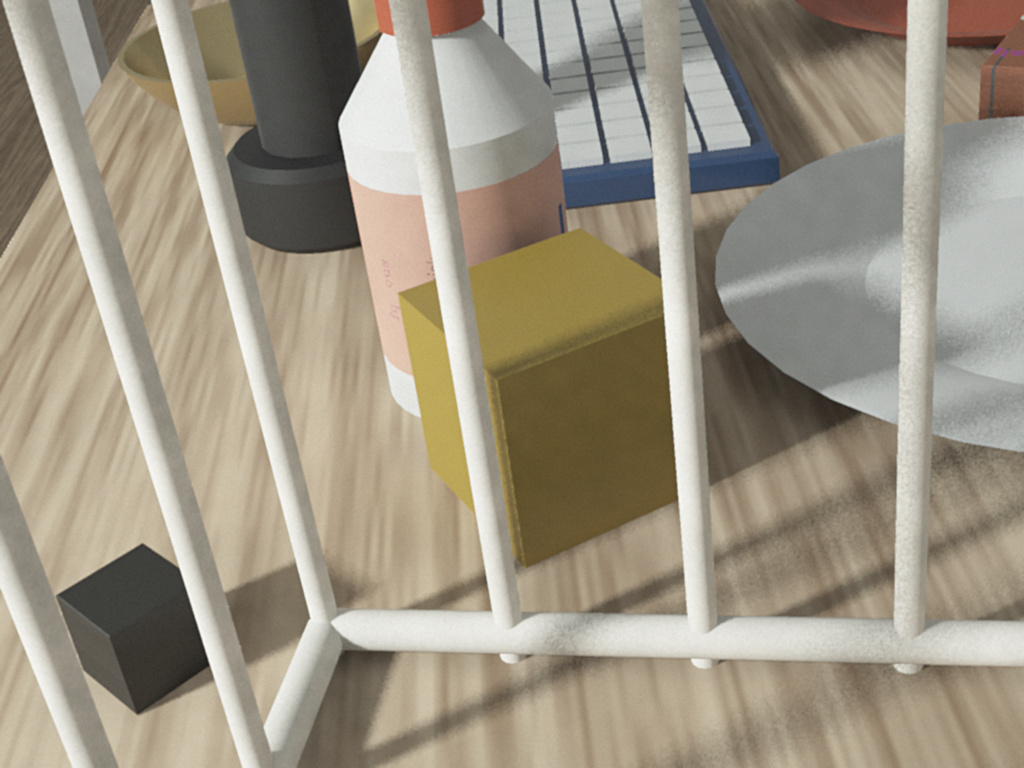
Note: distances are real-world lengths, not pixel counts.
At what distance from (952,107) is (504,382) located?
332mm

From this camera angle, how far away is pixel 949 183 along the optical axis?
1.690ft

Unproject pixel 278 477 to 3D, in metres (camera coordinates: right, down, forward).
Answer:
(-0.053, 0.021, 0.323)

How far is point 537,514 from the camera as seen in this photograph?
1.200 feet

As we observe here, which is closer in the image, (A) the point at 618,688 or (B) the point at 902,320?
(B) the point at 902,320

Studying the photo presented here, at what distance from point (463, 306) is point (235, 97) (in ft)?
1.258

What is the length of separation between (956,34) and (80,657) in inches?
17.94

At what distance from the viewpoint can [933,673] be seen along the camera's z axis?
322 mm

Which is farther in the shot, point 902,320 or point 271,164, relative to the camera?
point 271,164

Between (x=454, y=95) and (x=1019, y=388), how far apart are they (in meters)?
0.178

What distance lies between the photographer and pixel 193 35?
27.1 cm

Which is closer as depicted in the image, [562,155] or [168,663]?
[168,663]

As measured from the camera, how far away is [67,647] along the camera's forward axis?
0.223m

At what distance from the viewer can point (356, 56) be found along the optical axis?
1.766 feet

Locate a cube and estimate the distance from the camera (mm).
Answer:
[135, 627], 334 mm

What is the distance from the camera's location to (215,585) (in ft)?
0.913

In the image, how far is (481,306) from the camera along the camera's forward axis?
0.374 m

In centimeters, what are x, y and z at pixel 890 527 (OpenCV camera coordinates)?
(9.7, 3.7, 36.8)
